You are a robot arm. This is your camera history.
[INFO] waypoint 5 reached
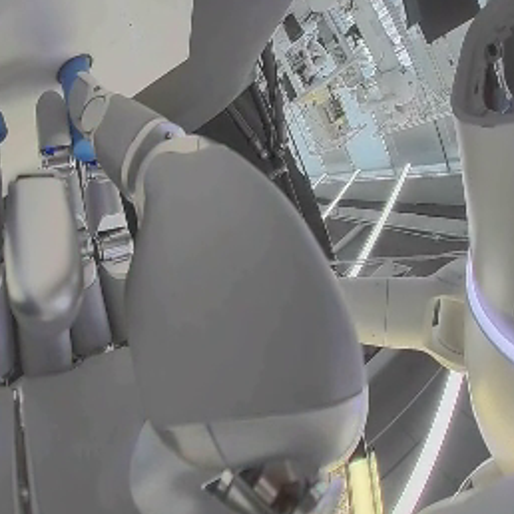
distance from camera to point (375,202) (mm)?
The distance between the lens and point (375,202) is 4242 mm.
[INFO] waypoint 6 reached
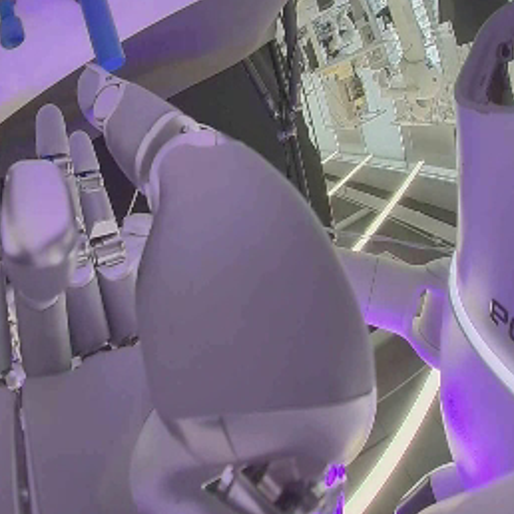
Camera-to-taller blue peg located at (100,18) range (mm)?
In camera coordinates, the taller blue peg located at (100,18) has a depth of 93 mm.
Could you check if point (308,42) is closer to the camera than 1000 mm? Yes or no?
No
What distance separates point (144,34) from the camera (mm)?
The camera's distance to point (144,34) comes out to 202 mm.
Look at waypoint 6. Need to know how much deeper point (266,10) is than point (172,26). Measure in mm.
From the camera, point (266,10) is more distant than point (172,26) by 99 mm.
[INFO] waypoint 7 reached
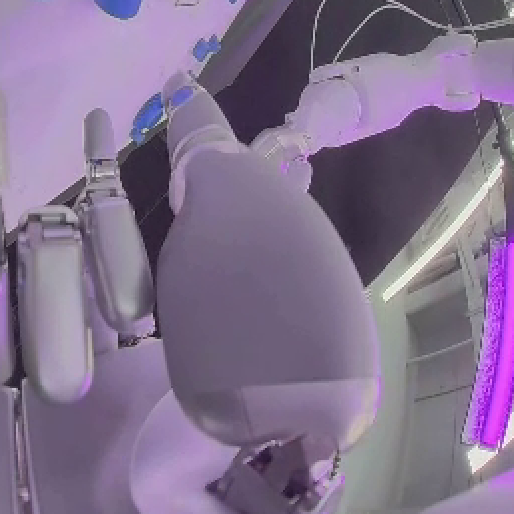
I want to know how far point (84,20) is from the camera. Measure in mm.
In this image, the depth of point (84,20) is roughly 118 mm.
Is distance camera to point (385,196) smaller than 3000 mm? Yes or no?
Yes
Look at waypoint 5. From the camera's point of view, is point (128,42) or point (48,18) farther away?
Looking at point (48,18) and point (128,42), the one further back is point (128,42).
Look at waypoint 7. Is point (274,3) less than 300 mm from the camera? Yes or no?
No
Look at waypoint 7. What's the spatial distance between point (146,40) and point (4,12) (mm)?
In the real scene, point (146,40) and point (4,12) are separated by 161 mm, point to point.
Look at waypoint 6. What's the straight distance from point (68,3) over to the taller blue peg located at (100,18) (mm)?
The vector from point (68,3) to the taller blue peg located at (100,18) has a length of 34 mm.
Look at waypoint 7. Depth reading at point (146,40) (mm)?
Point (146,40) appears at a camera distance of 204 mm.
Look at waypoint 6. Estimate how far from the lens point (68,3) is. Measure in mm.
Along the camera's viewing axis, point (68,3) is 94 mm out.
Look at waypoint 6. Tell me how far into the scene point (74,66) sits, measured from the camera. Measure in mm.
The camera is separated from point (74,66) by 172 mm.
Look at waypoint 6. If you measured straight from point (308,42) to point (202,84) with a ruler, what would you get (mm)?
Taking depth into account, point (308,42) and point (202,84) are 2833 mm apart.
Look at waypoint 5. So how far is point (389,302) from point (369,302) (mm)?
Going straight from point (389,302) to point (369,302) covers 32 mm.
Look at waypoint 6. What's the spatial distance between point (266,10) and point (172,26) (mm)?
As the crow flies, point (266,10) to point (172,26) is 168 mm.
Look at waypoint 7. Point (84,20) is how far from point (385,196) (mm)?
The vector from point (385,196) to point (84,20) has a length of 1112 mm.
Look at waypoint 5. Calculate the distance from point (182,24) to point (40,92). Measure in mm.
Measured in 3D, the distance from point (182,24) to point (40,92) is 105 mm.
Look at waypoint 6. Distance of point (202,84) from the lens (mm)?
The distance between the lens and point (202,84) is 596 mm.
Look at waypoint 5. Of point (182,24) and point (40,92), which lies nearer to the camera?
Between point (182,24) and point (40,92), the one that comes first in depth is point (40,92).
